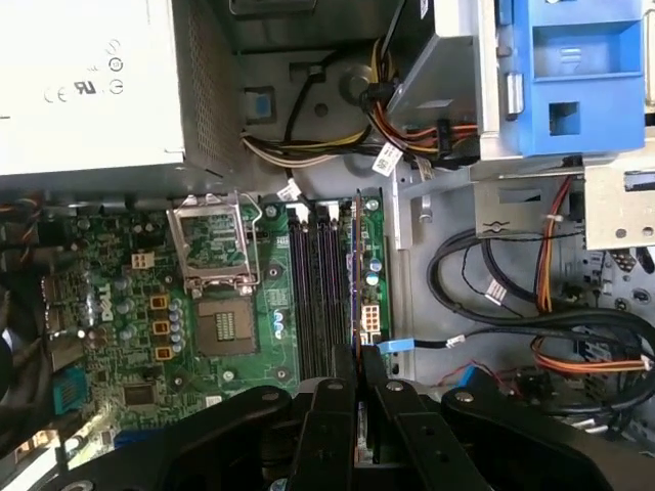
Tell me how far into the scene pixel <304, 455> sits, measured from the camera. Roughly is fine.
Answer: Approximately 8 cm.
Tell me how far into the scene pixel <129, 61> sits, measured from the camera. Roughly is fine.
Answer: Approximately 14 cm.
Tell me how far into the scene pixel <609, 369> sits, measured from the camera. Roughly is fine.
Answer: Approximately 24 cm.
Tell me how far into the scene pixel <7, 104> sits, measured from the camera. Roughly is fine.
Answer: Approximately 14 cm.
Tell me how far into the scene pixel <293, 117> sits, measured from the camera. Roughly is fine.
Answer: Approximately 29 cm.
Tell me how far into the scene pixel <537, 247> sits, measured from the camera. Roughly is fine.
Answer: Approximately 30 cm.
